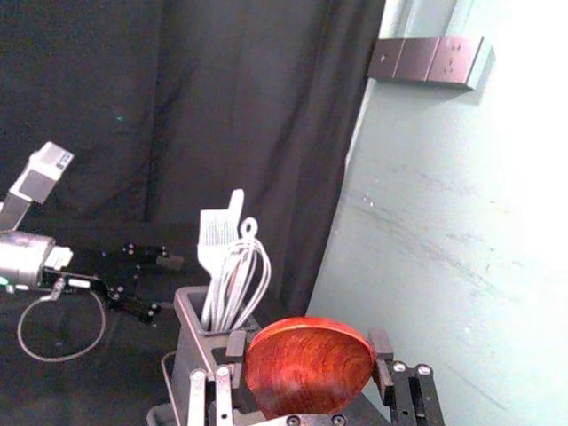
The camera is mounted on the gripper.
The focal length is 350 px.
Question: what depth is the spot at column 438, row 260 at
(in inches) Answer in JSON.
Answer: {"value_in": 28.9}

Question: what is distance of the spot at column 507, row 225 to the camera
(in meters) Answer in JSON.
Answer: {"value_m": 0.629}

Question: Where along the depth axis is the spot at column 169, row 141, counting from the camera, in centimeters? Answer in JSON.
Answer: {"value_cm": 80.8}

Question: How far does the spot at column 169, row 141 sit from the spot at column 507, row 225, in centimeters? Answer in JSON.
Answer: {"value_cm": 71.8}

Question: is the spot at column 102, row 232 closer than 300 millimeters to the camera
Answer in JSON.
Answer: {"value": false}

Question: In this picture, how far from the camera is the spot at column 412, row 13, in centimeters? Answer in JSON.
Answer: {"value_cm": 79.2}

